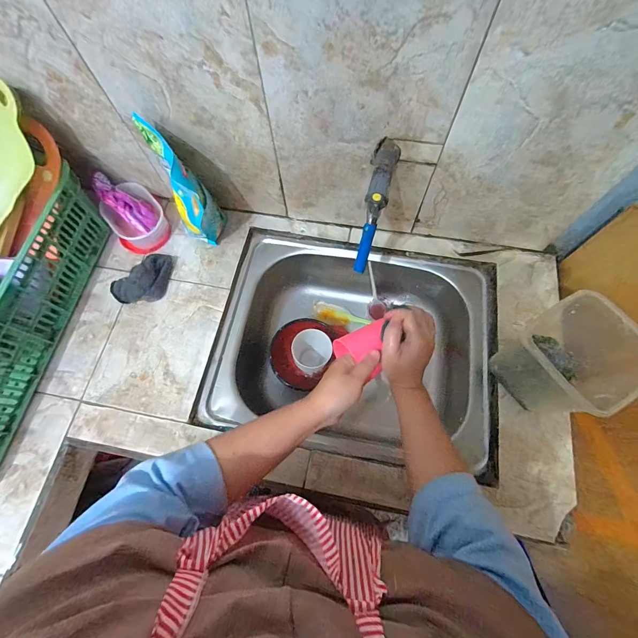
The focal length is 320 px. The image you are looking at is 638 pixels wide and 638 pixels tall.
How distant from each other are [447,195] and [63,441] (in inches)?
29.52

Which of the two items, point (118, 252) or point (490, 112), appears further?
point (118, 252)

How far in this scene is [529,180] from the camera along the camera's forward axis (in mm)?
472

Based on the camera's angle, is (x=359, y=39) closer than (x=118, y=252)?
Yes

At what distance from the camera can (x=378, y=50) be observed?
13.96 inches

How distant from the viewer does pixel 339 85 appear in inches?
15.78

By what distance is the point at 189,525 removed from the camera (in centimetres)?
30.9

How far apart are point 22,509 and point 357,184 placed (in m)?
0.738

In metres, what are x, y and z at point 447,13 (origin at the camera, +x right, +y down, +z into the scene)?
(0.127, -0.301, 0.316)

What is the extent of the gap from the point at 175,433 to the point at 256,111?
50.8 cm

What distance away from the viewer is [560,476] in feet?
1.583

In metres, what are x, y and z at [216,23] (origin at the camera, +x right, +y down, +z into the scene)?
(-0.115, -0.332, 0.361)

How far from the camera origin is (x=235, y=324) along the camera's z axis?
618 mm

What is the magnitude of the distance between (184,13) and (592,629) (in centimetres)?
137.1

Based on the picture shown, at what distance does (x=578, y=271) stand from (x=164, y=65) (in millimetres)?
728

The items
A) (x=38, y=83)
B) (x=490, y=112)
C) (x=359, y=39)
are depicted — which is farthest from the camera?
(x=38, y=83)

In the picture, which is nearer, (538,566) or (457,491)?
(457,491)

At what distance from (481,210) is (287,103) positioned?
0.358 meters

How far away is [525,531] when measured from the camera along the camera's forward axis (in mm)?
458

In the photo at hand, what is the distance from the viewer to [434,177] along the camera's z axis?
50.3cm

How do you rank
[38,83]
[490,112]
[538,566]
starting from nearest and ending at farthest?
[490,112], [38,83], [538,566]

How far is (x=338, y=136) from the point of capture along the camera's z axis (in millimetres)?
468

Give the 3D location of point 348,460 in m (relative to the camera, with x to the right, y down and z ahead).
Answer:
(0.047, 0.223, 0.507)
